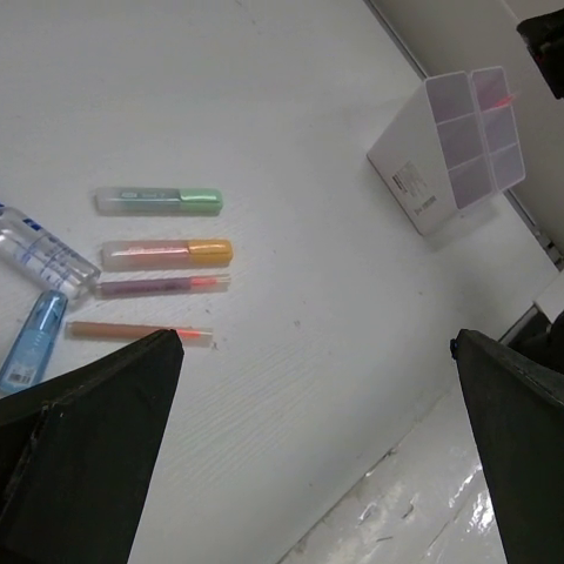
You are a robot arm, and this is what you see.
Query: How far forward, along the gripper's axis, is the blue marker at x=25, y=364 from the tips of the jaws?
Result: 8.6cm
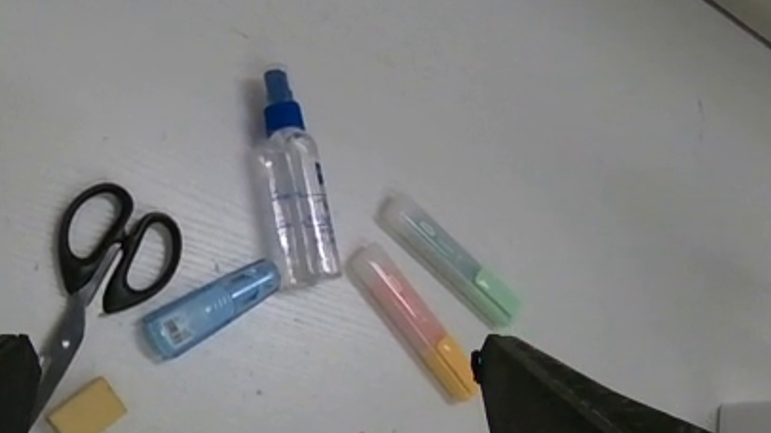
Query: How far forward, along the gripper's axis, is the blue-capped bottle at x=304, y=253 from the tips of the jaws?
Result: 19.0cm
